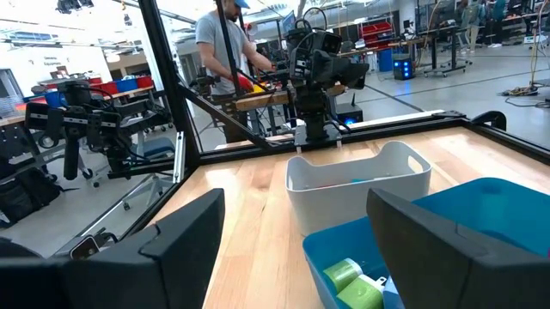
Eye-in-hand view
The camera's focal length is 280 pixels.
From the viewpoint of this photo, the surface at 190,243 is 72 mm away.
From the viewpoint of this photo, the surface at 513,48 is 5035 mm away.
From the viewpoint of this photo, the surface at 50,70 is 4178 mm away.
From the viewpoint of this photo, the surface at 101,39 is 4624 mm away.
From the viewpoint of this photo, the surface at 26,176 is 3031 mm away.
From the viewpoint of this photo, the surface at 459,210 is 331 mm away.
